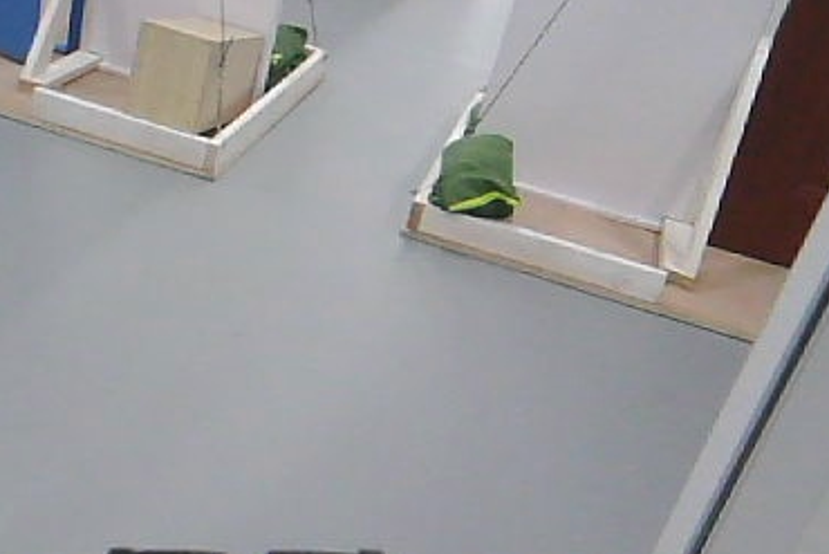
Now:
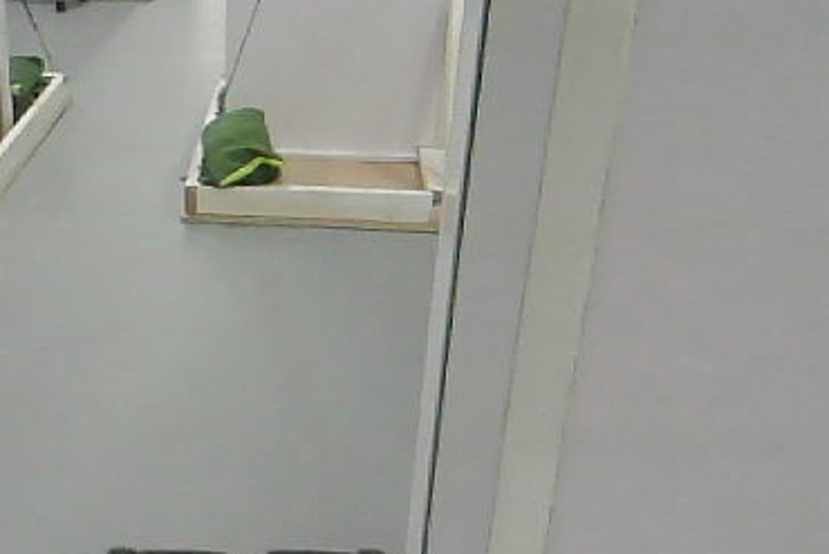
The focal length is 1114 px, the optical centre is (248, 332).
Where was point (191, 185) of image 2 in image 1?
[420, 201]
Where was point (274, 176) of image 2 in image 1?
[506, 213]
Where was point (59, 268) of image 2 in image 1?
[271, 252]
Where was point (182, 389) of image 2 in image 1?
[359, 413]
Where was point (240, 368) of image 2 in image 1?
[421, 408]
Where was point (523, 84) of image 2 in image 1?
out of view
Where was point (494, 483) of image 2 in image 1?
out of view
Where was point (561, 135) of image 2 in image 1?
out of view
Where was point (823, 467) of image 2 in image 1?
out of view
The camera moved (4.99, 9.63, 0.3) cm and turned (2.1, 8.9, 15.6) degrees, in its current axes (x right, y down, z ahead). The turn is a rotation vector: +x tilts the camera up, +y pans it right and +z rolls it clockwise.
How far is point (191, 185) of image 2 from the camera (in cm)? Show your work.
Same point in image 1: (420, 201)
Lens distortion: small
Corrected for the turn = (420, 201) rotated by (-2.1, -8.9, -15.6) degrees = (212, 225)
Parallax in y = 225 - 185 = 40 px
Pixels from centre = 225 - 332 = -107 px
Depth = (focal length × move down - pixels from centre × move ahead) / parallax = (1114 × 9.63 - (-107) × 0.3) / 40 = (10727.82 - (-32.1)) / 40 = 10759.92 / 40 = 269.0 cm
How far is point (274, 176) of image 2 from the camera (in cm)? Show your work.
Same point in image 1: (506, 213)
Lens distortion: small
Corrected for the turn = (506, 213) rotated by (-2.1, -8.9, -15.6) degrees = (295, 216)
Parallax in y = 216 - 176 = 40 px
Pixels from centre = 216 - 332 = -116 px
Depth = (focal length × move down - pixels from centre × move ahead) / parallax = (1114 × 9.63 - (-116) × 0.3) / 40 = (10727.82 - (-34.8)) / 40 = 10762.62 / 40 = 269.1 cm
